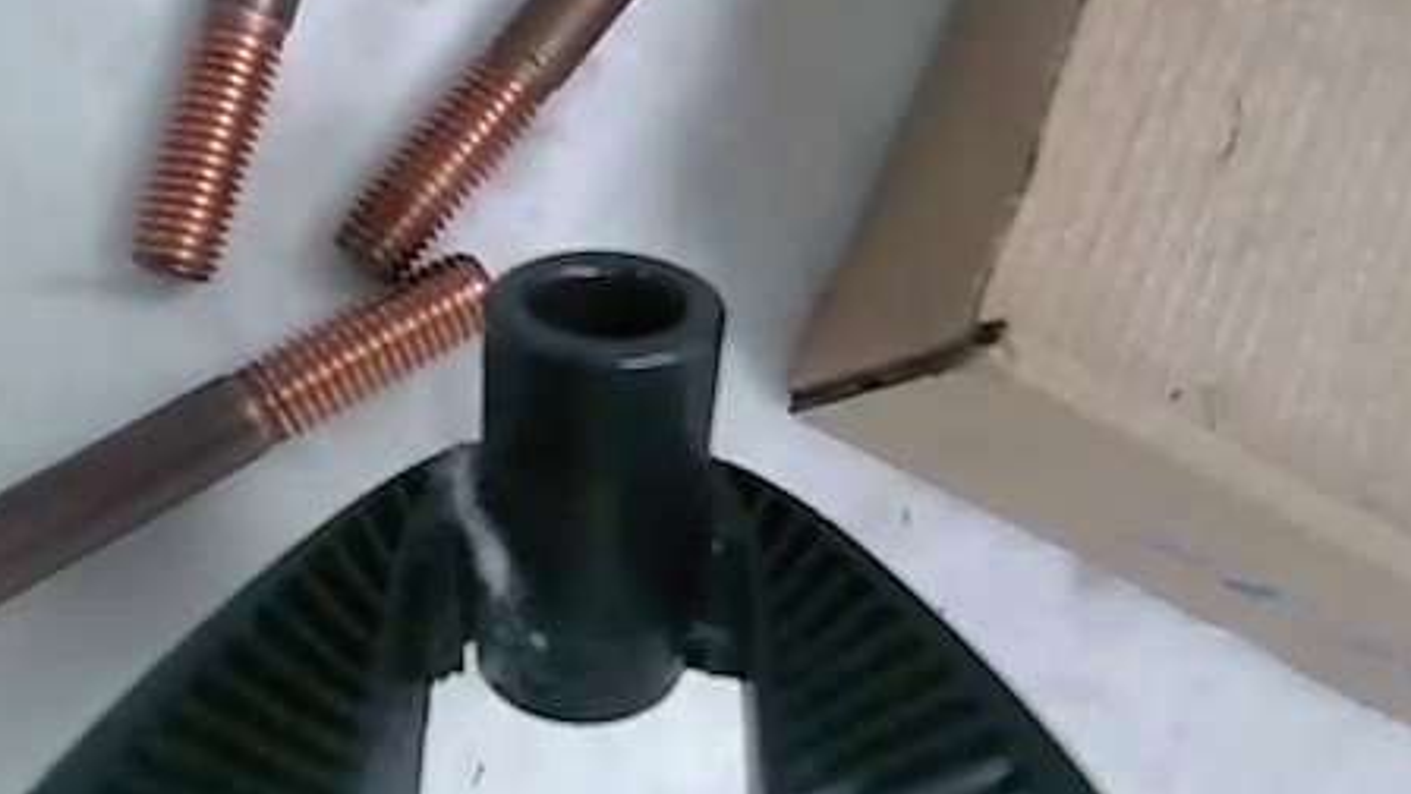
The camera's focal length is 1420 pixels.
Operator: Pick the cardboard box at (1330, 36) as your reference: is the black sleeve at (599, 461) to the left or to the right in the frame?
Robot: Left
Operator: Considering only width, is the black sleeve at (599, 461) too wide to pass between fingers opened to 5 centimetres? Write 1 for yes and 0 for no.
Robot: 0
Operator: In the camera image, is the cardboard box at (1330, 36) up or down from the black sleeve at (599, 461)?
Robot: Up
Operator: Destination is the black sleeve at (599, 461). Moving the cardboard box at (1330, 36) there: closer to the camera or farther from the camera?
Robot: Closer
